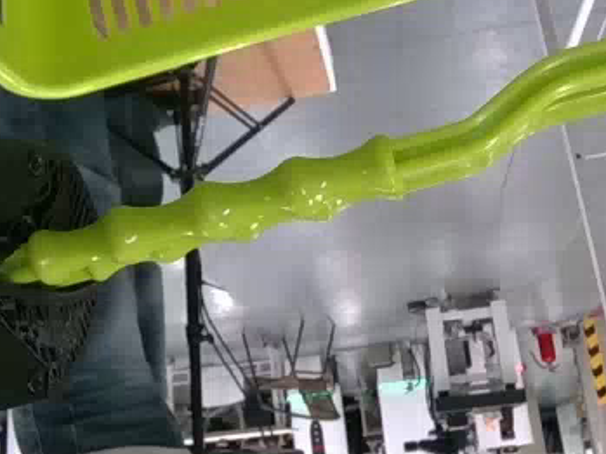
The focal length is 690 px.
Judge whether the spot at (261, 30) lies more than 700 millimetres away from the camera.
Nope.

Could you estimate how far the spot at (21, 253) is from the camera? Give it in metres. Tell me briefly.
The distance between the lens and the spot at (21, 253) is 0.188 metres.

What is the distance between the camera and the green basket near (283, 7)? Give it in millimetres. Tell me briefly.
The green basket near (283, 7) appears at a camera distance of 351 millimetres.

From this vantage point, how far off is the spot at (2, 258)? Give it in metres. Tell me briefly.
Measured from the camera, the spot at (2, 258) is 0.185 metres away.

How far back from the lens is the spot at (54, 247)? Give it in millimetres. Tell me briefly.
In this image, the depth of the spot at (54, 247) is roughly 187 millimetres.

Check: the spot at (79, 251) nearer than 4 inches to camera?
Nope.

